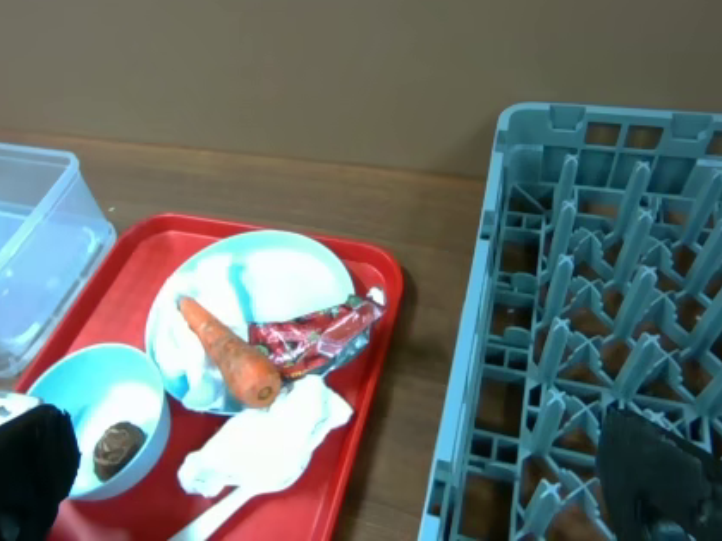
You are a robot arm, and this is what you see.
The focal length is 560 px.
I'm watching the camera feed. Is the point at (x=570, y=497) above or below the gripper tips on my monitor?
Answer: In the picture, the point at (x=570, y=497) is below the gripper tips.
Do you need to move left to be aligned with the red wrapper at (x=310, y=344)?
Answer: Yes.
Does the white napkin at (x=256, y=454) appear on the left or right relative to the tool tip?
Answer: Left, judging by the image.
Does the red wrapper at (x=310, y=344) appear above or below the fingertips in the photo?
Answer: The red wrapper at (x=310, y=344) appears above the fingertips in the photo.
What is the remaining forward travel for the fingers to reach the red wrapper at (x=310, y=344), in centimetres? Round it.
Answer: Looks like 29 cm.
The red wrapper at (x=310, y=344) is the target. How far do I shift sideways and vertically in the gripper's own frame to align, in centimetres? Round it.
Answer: It's 2 cm to the left and 19 cm down.
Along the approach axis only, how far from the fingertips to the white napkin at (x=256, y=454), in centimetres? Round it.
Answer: I'd say 22 cm.
